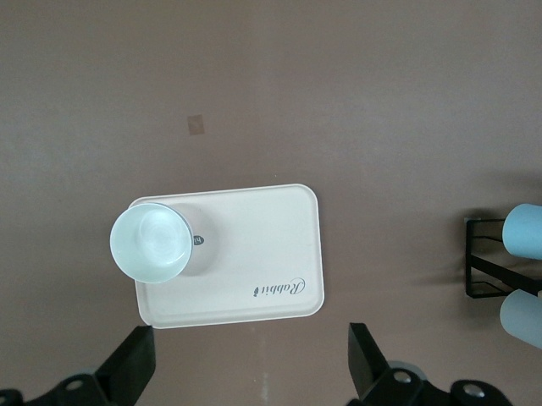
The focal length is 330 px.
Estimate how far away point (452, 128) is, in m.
0.523
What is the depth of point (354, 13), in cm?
50.1
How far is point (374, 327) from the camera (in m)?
0.558
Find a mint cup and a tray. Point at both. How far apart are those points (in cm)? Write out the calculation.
Mint cup: pixel (151, 240), depth ≈ 52.1 cm
Tray: pixel (252, 270), depth ≈ 54.3 cm
Difference in the image plane ≈ 16.8 cm
Depth difference = 54.3 - 52.1 = 2.2 cm
Straight-line distance = √(difference in the image plane² + depth difference²) = √(16.8² + 2.2²) = 16.9 cm
